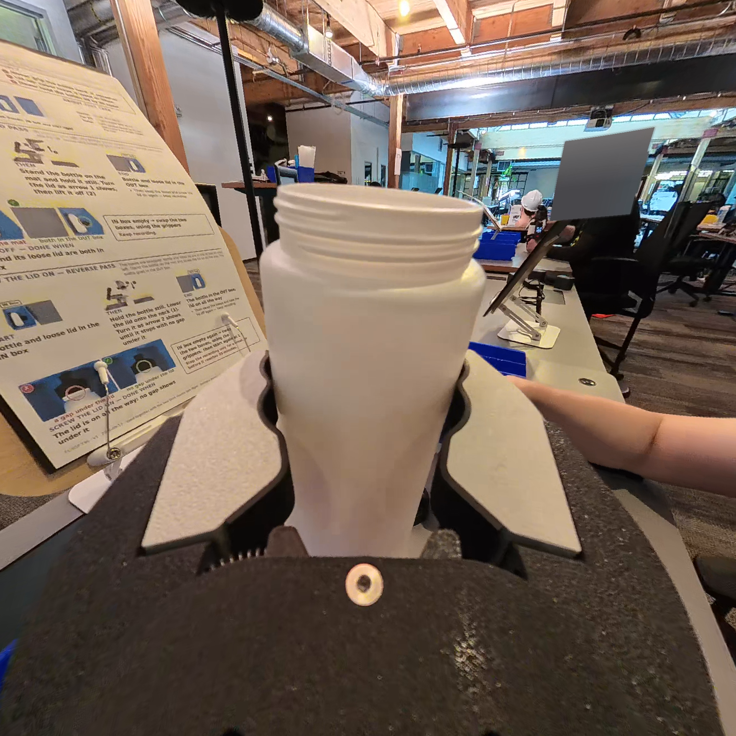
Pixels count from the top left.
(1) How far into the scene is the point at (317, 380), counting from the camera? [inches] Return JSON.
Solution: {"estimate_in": 3.6}
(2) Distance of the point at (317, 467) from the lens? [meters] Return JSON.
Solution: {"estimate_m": 0.114}
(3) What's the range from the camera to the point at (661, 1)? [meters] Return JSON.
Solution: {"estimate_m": 3.699}
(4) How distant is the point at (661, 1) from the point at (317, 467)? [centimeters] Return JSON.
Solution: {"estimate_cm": 670.4}
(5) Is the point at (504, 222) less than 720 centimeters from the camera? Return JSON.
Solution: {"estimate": true}
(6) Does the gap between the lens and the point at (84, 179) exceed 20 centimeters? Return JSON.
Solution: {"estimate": true}
